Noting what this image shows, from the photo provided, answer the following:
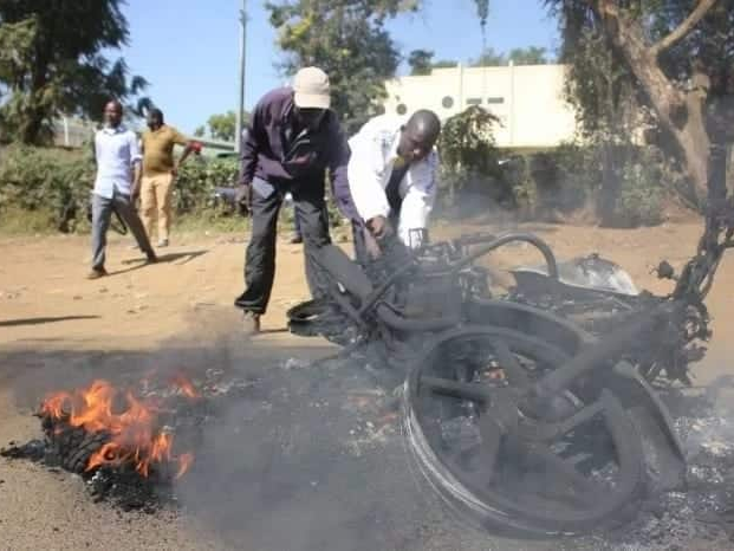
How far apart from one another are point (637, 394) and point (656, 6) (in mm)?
11929

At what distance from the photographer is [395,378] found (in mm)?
4190

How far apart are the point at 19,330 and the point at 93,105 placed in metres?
20.3

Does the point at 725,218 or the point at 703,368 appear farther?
the point at 703,368

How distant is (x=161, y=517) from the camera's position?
3426 mm

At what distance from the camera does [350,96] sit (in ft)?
81.0

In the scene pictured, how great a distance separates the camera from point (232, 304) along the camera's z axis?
8.57 m

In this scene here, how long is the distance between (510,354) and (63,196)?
1383 cm

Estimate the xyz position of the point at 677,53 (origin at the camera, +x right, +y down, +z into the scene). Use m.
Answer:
(5.55, -3.96, 15.05)

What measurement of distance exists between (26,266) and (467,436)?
9.53 metres

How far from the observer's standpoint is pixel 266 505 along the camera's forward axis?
3519mm

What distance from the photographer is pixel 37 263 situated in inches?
475

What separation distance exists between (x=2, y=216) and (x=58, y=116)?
10.3 meters

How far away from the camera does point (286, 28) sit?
25.1 meters

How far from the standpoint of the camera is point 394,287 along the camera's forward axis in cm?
413

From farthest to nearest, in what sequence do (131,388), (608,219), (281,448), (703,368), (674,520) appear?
(608,219) > (703,368) > (131,388) > (281,448) > (674,520)

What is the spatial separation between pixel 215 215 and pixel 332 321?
450 inches

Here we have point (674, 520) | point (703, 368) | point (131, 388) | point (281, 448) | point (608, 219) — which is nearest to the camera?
point (674, 520)

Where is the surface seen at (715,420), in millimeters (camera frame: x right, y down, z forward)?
(1877, 779, 4533)

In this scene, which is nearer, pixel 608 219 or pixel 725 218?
pixel 725 218

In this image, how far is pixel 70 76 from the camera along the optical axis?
82.4 feet

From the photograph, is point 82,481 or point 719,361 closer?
point 82,481

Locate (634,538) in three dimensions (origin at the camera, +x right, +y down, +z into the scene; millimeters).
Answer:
(1005, 990, 3174)
